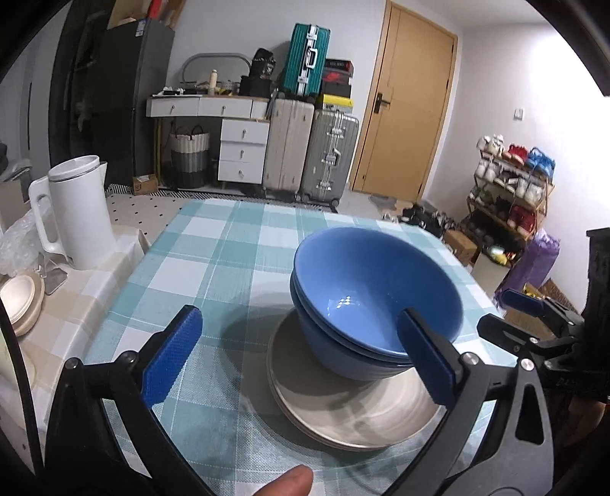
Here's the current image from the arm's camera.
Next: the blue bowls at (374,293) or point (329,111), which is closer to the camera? the blue bowls at (374,293)
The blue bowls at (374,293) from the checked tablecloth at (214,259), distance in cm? 30.3 cm
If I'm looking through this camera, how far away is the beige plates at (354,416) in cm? 21.4 cm
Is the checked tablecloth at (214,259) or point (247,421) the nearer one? point (247,421)
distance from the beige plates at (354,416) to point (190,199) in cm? 212.1 cm
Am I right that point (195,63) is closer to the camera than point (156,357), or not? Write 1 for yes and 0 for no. 0
